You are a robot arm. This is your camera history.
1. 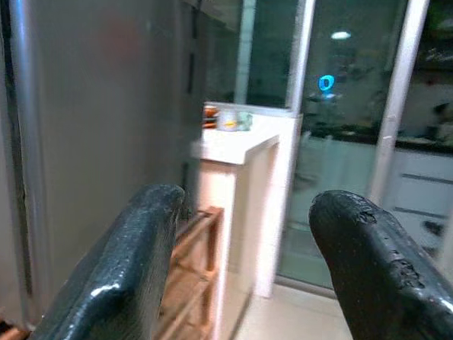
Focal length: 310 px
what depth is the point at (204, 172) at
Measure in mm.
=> around 792 millimeters
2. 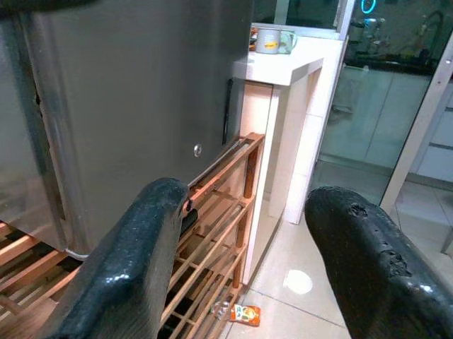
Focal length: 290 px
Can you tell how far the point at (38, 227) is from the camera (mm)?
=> around 293 millimeters
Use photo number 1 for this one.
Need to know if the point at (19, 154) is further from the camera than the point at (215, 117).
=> no
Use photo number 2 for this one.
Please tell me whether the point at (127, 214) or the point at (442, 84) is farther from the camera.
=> the point at (442, 84)
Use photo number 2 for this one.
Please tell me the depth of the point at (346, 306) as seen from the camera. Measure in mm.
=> around 76 millimeters
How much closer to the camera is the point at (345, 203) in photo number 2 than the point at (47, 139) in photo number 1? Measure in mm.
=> 231 millimeters
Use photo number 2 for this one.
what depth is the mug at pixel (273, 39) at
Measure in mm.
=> around 936 millimeters
